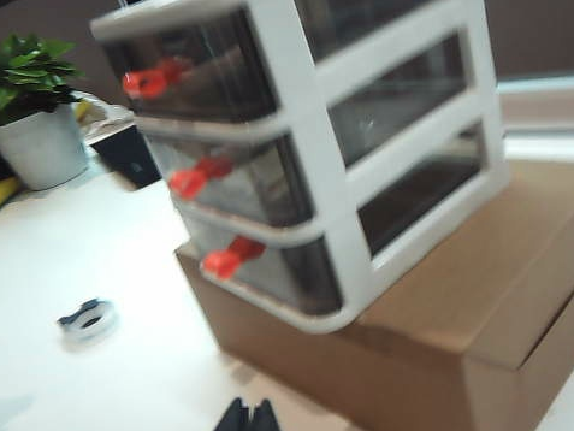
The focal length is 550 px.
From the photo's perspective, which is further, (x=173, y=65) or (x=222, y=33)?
(x=173, y=65)

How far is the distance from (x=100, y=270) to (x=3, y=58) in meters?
0.47

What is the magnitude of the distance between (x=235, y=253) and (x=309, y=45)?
11.8 centimetres

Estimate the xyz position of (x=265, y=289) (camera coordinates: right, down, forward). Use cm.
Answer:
(-1.2, 4.0, 29.7)

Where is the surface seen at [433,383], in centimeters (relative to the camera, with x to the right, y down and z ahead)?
(6.7, 7.6, 24.8)

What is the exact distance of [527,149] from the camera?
1.794 ft

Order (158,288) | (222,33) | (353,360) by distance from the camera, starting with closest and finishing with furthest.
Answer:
(222,33) → (353,360) → (158,288)

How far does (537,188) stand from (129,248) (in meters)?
0.48

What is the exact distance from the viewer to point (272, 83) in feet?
0.70

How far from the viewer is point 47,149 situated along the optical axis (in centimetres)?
95.6

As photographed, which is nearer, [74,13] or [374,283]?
[374,283]

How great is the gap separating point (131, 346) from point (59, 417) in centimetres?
7.6

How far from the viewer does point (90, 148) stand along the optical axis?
115.6cm

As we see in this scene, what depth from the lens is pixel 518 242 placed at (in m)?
0.28

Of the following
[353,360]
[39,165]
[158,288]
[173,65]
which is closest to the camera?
[173,65]

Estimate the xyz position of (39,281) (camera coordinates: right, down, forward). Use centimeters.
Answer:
(-28.9, 7.7, 65.3)

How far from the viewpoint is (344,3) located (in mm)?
232

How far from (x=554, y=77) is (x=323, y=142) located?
0.51m

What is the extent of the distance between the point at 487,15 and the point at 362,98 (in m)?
0.47

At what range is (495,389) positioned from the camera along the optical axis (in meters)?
0.25

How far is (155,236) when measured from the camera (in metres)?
0.66

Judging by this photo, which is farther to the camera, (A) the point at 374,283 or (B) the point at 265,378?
(B) the point at 265,378

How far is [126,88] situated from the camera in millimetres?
253
